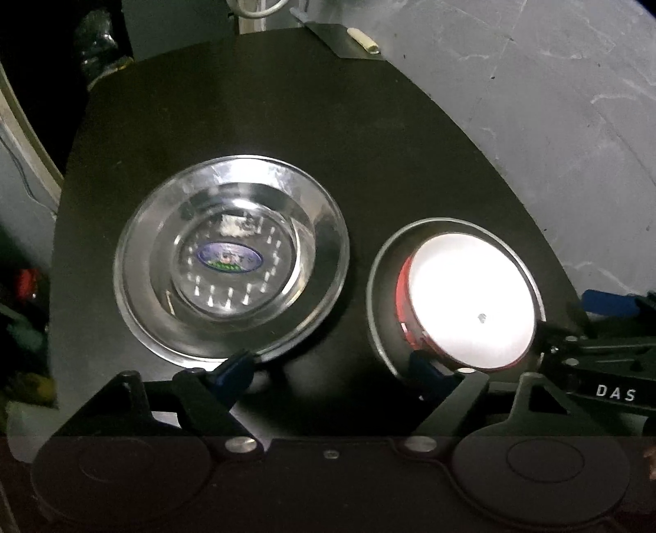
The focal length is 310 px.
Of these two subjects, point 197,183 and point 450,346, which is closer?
point 450,346

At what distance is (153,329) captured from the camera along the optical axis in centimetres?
15.8

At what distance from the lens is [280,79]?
12.97 inches

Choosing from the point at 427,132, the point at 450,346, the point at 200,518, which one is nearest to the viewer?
the point at 200,518

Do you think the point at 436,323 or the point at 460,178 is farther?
the point at 460,178

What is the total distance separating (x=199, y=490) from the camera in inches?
1.61

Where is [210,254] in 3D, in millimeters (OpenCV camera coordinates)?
(-87, -15, 205)

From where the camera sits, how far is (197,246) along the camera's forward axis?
0.206m

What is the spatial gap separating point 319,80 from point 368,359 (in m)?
0.340

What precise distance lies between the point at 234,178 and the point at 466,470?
227mm

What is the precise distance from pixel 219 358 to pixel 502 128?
13.58 inches

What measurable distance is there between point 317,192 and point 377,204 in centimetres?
6.0

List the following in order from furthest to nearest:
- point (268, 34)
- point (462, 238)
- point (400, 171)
point (268, 34) > point (400, 171) > point (462, 238)

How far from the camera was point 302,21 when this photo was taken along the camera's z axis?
42.7 cm

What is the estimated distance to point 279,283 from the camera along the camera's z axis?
0.200 m

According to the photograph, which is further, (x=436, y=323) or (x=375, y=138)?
(x=375, y=138)

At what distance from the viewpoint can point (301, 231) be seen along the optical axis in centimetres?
21.1

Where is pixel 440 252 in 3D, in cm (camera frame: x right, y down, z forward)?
(5.8, -1.2, 16.0)

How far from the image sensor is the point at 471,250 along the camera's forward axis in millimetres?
160

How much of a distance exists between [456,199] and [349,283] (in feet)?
0.457

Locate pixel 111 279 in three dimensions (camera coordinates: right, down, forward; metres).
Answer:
(-0.170, 0.003, 0.189)

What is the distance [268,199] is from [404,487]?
207 mm

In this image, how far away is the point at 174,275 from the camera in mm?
194
